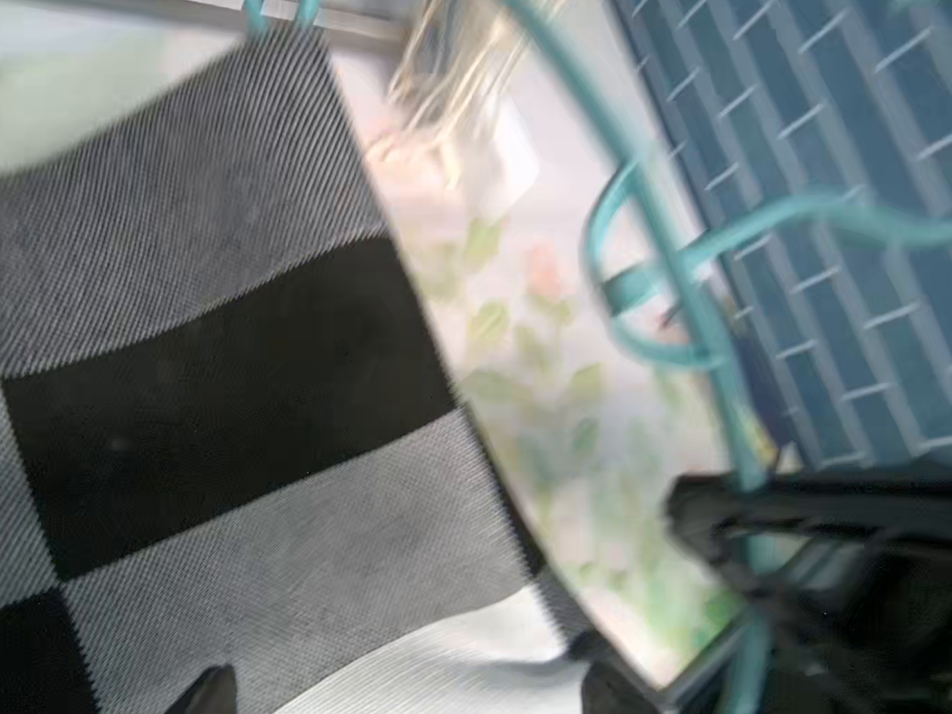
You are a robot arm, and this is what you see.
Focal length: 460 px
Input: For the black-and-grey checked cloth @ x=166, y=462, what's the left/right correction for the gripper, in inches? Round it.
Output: Left by 4 in
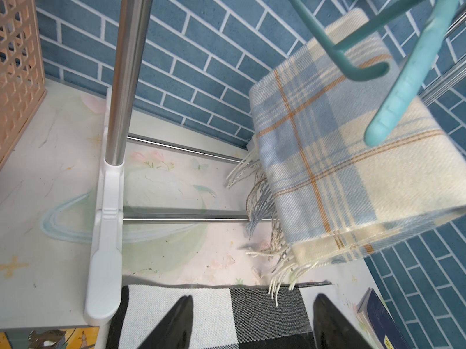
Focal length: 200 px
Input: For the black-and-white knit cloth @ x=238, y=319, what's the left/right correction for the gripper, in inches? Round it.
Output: Left by 1 in
